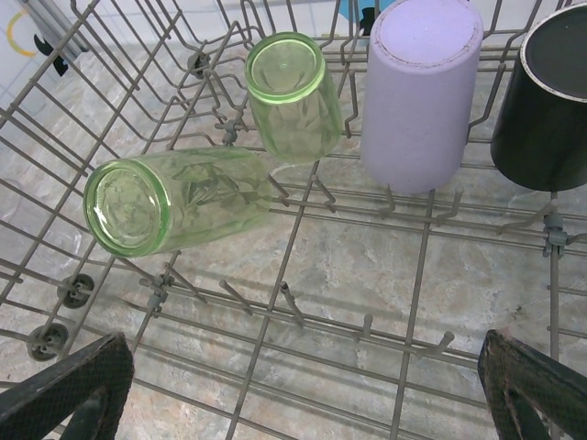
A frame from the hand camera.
Pushing the black mug leftward: does that bring it nearer the image centre?
Options: yes | no
yes
Which side of the image, right or left, is nearer to the black mug?
Options: right | left
right
